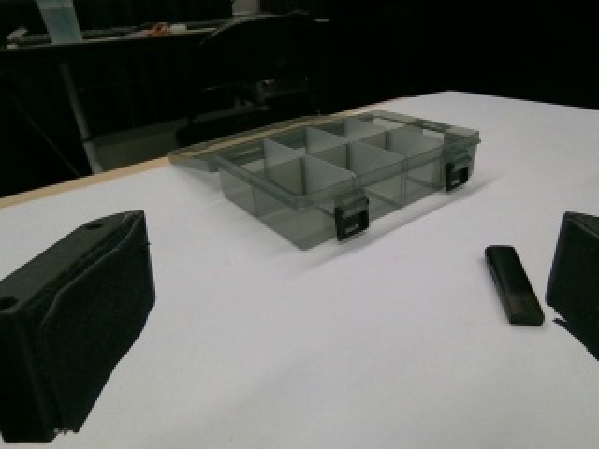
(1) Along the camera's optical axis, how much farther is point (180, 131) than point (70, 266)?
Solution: about 1346 millimeters
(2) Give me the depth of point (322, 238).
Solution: about 279 millimeters
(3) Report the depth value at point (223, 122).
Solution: about 1424 millimeters
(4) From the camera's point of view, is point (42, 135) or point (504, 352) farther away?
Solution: point (42, 135)
